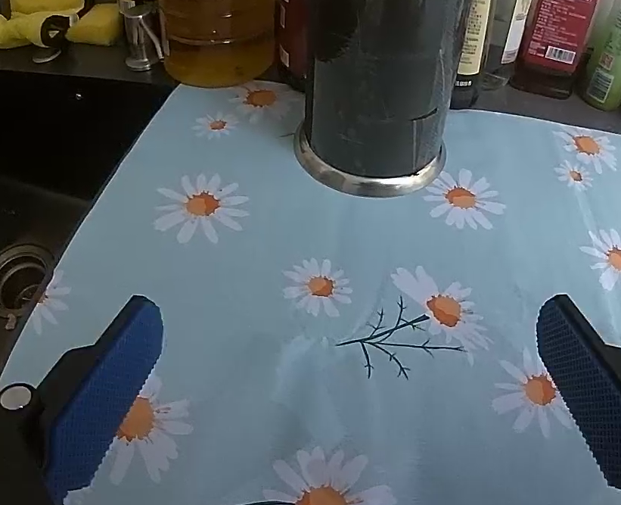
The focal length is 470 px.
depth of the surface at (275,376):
24.4 cm
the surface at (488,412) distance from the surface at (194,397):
15.5 cm
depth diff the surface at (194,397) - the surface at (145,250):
-5.7 cm
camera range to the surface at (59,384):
8.0 cm
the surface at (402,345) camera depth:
25.6 cm
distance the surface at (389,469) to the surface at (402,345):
7.2 cm
